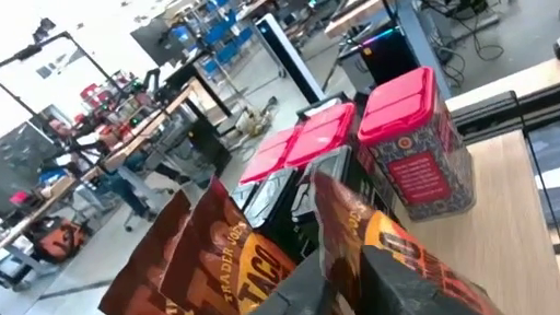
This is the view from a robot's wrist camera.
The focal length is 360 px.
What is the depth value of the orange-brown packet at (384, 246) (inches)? roughly 3.9 inches
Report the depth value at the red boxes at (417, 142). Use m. roughly 0.205 meters
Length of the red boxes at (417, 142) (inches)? roughly 3.9 inches
